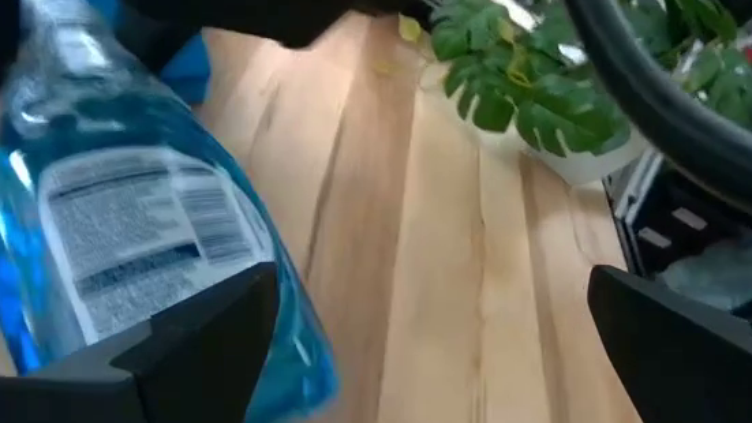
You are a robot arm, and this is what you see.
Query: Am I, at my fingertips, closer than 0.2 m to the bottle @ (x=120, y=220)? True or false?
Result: True
